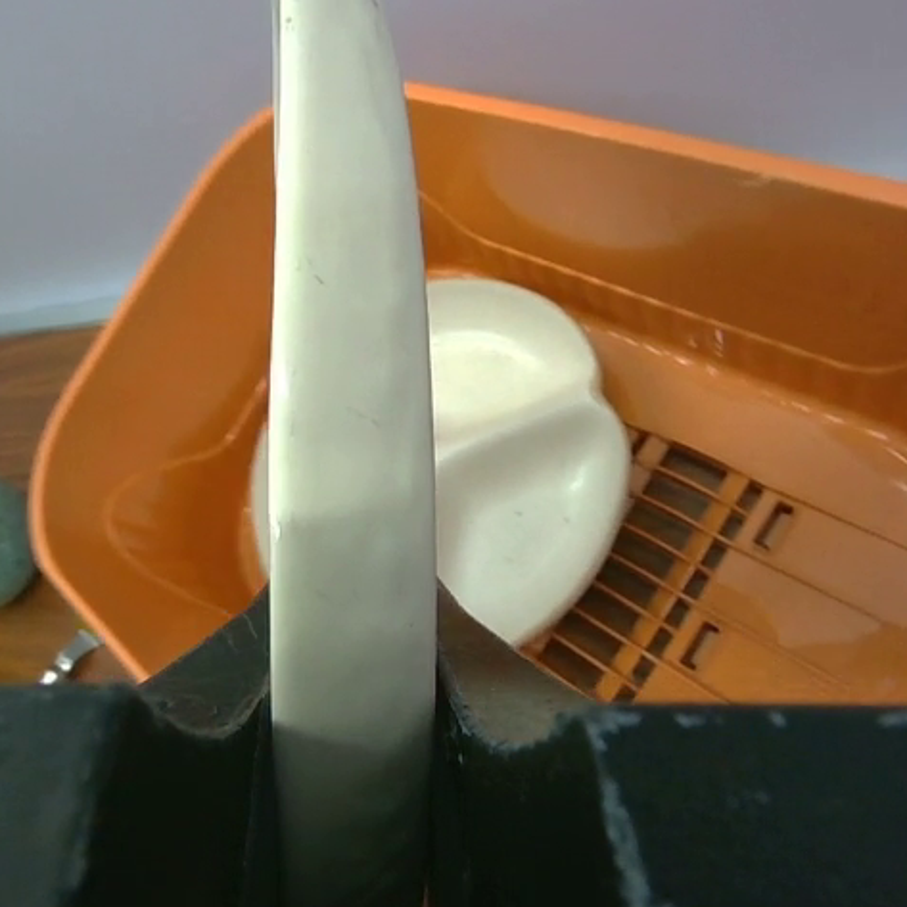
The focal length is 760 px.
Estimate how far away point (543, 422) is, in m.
0.37
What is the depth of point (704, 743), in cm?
3.3
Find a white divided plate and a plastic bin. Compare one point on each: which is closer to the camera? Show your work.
White divided plate: pixel (532, 441), depth: about 36.9 cm
Plastic bin: pixel (766, 302), depth: about 30.4 cm
Compare the depths: 30.4 < 36.9
Answer: plastic bin
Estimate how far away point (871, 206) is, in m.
0.22
